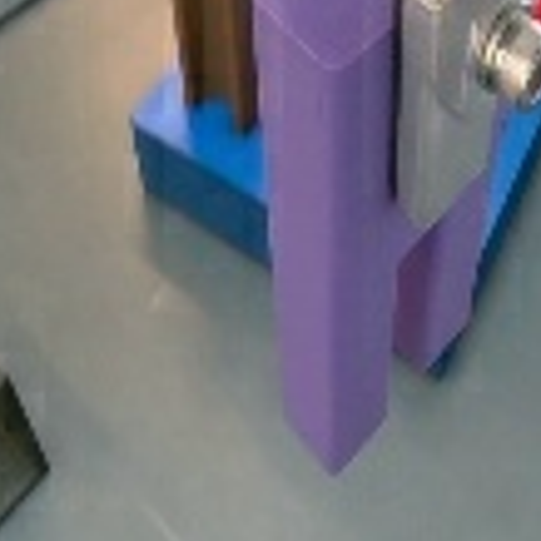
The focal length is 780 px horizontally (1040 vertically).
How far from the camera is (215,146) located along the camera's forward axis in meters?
0.490

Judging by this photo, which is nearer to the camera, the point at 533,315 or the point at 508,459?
the point at 508,459

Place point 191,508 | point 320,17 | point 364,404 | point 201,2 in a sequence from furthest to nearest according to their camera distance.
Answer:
point 201,2 → point 191,508 → point 364,404 → point 320,17

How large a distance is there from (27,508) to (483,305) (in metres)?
0.285

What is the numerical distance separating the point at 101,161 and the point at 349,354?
1.372ft

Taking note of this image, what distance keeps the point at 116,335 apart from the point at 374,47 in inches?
15.36

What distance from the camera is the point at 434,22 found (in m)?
0.111

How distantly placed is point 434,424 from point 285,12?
35.4 centimetres

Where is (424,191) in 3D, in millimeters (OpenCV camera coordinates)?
(28, -11, 138)

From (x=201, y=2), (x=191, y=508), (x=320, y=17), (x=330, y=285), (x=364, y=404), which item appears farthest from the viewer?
(x=201, y=2)

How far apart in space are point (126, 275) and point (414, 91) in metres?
0.404

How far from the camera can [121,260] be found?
516 millimetres

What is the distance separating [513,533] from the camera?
0.414 m

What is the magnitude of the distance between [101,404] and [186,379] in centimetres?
5.0

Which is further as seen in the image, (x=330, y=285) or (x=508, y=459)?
(x=508, y=459)

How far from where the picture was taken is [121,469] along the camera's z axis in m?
0.447

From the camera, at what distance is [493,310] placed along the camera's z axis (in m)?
0.482

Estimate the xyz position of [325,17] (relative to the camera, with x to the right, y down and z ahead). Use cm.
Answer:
(0.9, -3.0, 12.1)

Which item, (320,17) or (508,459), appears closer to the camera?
(320,17)

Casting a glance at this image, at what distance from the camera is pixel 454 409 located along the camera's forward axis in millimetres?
452

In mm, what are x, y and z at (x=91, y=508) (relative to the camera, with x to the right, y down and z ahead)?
(-97, 98, 437)

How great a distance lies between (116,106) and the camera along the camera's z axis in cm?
58.3

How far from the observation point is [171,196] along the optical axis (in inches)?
20.79
